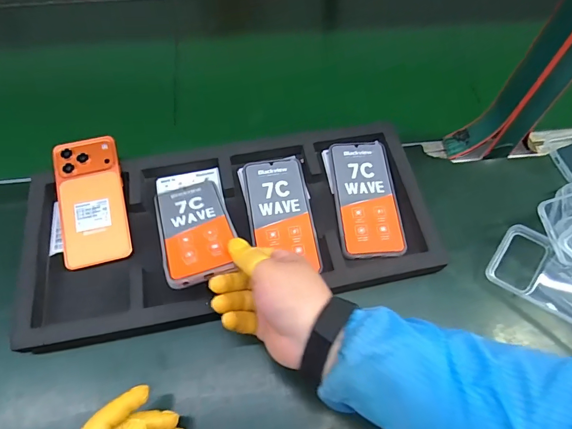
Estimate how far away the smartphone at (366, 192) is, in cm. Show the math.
Edge pixels: (353, 143), (376, 256)
Actual span across the line of sight ≈ 15.0 cm
Span in pixels = √((376 − 353)² + (256 − 143)²) = 115 px
Focal length ≈ 390 px
Distance = focal length × actual span ÷ span in pixels = 390 × 15.0 ÷ 115 = 50.9 cm
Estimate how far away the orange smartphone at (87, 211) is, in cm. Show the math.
Edge pixels: (80, 140), (100, 264)
Actual span across the line of sight ≈ 15.3 cm
Span in pixels = √((100 − 80)² + (264 − 140)²) = 126 px
Distance = focal length × actual span ÷ span in pixels = 390 × 15.3 ÷ 126 = 47.4 cm
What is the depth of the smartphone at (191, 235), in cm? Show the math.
Edge pixels: (178, 188), (204, 281)
Actual span across the line of sight ≈ 11.0 cm
Span in pixels = √((204 − 178)² + (281 − 188)²) = 97 px
Distance = focal length × actual span ÷ span in pixels = 390 × 11.0 ÷ 97 = 44.2 cm
